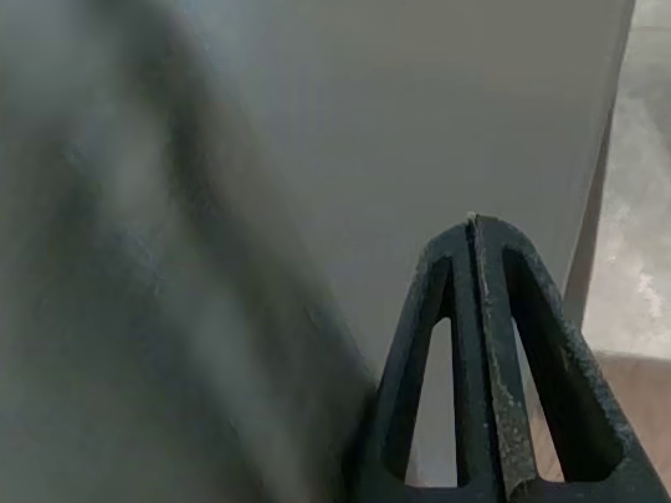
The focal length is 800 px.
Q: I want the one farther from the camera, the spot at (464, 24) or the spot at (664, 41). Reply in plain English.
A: The spot at (664, 41) lies farther out.
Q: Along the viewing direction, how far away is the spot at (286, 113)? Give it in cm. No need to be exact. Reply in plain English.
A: About 33 cm.
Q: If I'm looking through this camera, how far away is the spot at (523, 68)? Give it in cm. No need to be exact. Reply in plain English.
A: 33 cm from the camera.
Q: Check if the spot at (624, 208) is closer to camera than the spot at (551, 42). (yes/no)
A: No
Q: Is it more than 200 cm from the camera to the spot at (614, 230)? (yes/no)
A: No
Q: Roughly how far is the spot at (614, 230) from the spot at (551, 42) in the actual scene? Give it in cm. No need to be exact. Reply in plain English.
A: That's roughly 70 cm.
